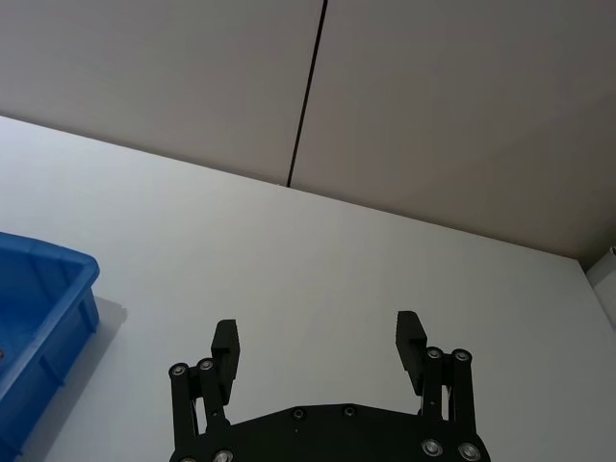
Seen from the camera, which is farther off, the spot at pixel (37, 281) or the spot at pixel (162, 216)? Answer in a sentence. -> The spot at pixel (162, 216) is further.
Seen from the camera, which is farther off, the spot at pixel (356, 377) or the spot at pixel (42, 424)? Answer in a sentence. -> The spot at pixel (356, 377) is further.
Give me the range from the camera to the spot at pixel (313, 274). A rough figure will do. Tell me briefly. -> About 41 centimetres.
